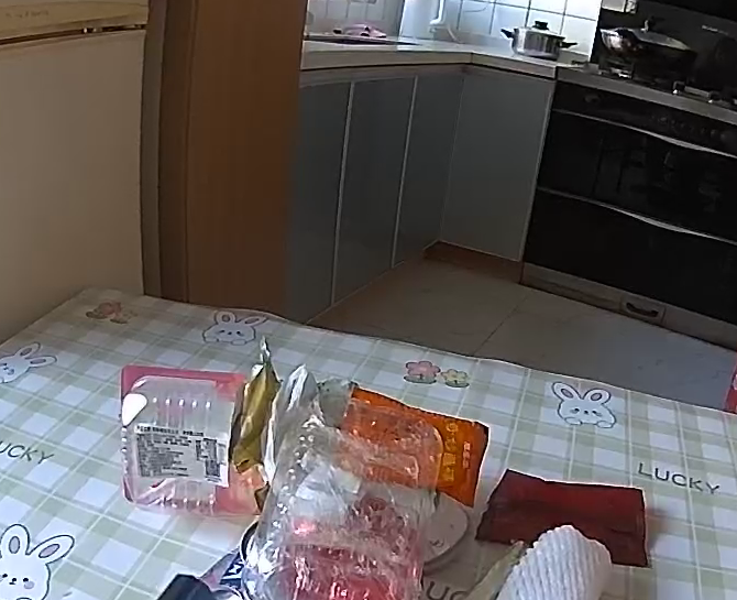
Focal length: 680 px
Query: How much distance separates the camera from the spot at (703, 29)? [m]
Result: Approximately 2.185 meters.
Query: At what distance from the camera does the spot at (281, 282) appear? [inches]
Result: About 56.9 inches from the camera.
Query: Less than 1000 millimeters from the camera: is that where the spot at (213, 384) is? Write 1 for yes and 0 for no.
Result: 1
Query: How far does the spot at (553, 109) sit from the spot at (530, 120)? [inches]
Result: ~3.5 inches
